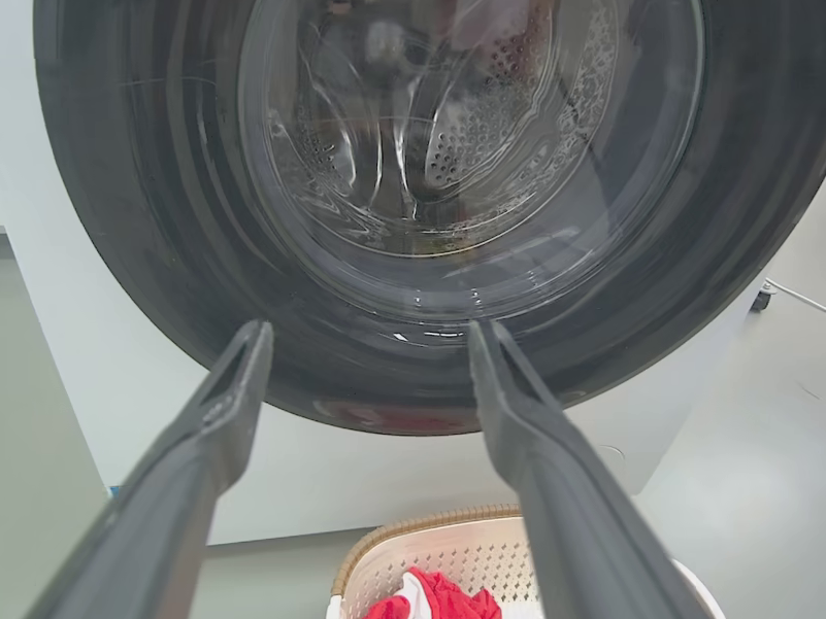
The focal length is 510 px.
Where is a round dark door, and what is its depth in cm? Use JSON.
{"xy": [119, 185], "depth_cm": 28.4}
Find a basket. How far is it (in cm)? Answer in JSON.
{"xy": [449, 556], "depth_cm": 47.5}
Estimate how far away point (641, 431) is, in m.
0.538
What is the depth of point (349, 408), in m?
0.405
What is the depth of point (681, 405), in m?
0.522
